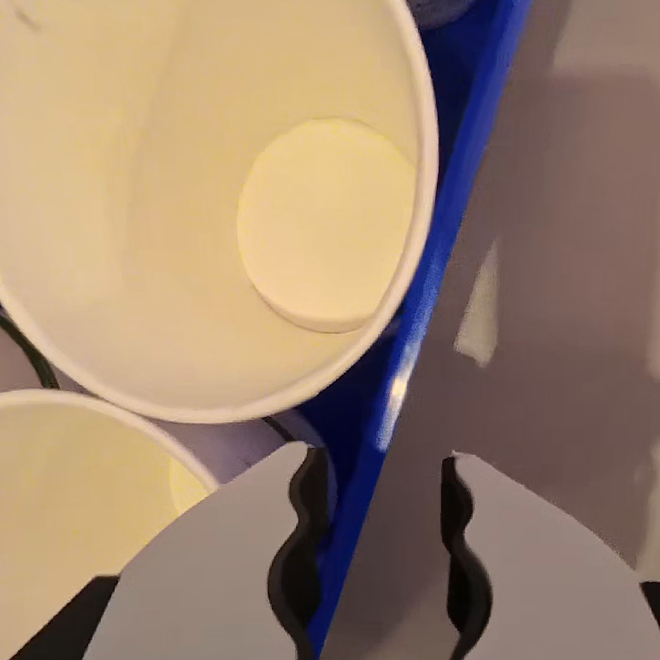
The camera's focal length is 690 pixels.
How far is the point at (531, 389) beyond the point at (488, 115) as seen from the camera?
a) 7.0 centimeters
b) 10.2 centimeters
b) 10.2 centimeters
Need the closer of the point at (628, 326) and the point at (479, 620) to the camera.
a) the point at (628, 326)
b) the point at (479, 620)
b) the point at (479, 620)
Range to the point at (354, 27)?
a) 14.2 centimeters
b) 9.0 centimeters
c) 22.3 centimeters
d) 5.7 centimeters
a) 14.2 centimeters
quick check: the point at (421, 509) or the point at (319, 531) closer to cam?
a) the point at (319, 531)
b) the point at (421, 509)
a) the point at (319, 531)
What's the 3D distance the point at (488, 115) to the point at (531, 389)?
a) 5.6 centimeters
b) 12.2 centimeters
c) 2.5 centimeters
b) 12.2 centimeters
